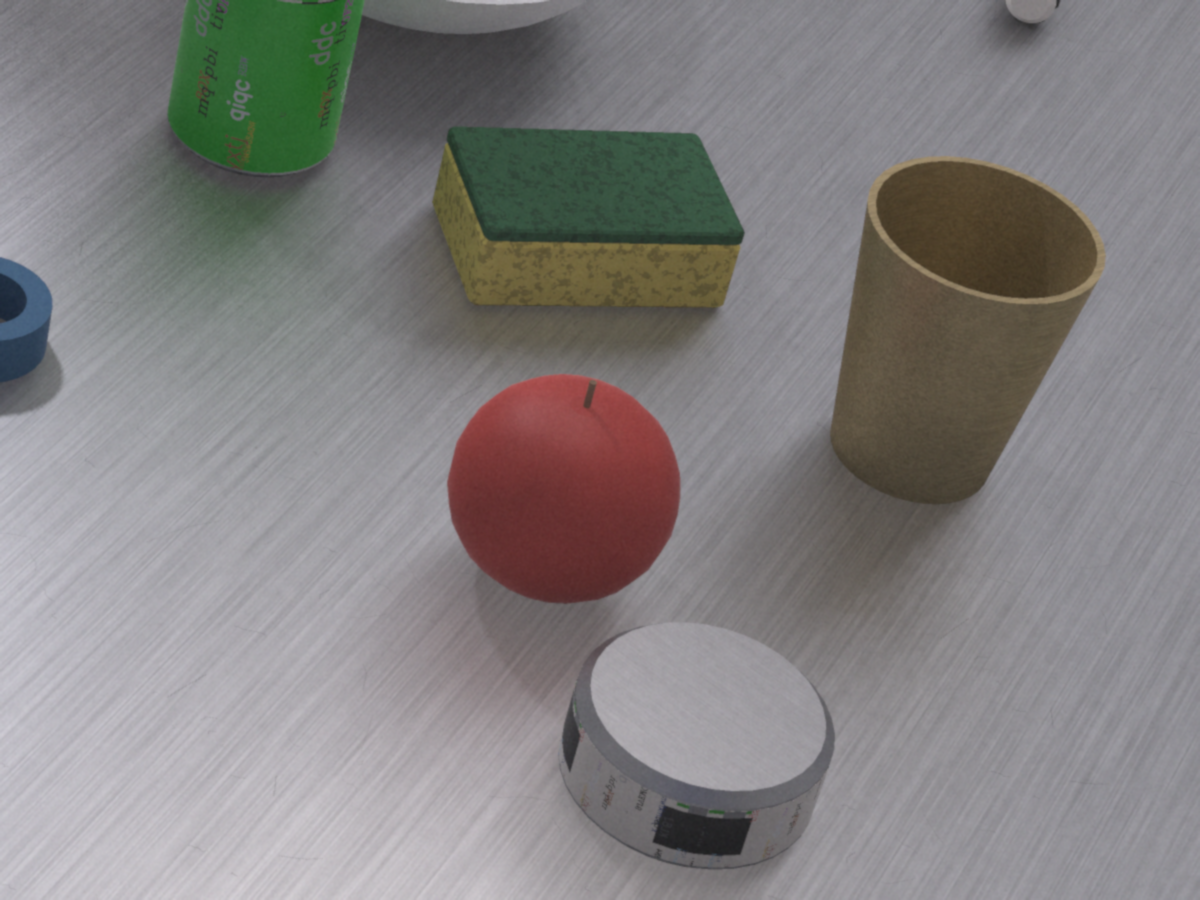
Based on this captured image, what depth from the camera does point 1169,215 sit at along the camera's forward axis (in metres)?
1.482

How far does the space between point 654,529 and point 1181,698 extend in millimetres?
204

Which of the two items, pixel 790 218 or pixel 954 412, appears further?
pixel 790 218

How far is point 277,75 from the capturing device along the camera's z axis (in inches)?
52.30

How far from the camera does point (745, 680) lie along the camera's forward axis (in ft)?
3.748

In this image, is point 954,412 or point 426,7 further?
point 426,7

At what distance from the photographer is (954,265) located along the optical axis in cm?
130.7

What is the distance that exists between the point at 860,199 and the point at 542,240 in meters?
0.182

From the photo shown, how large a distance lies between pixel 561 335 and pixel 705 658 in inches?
8.48

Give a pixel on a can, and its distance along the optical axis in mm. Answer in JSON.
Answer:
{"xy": [695, 745], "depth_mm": 1113}

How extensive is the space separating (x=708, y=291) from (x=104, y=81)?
25.3 centimetres

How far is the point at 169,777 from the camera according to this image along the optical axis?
3.617 feet

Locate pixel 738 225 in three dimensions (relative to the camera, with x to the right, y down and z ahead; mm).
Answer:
(52, -85, 1341)

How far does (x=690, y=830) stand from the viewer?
1105 millimetres

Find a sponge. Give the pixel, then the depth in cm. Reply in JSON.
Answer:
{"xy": [586, 218], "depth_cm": 132.3}

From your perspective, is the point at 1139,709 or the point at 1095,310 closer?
the point at 1139,709

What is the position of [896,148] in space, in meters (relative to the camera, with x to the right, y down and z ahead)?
(0.123, -0.125, 1.477)

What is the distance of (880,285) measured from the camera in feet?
4.080

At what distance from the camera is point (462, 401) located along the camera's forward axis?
128.1 cm
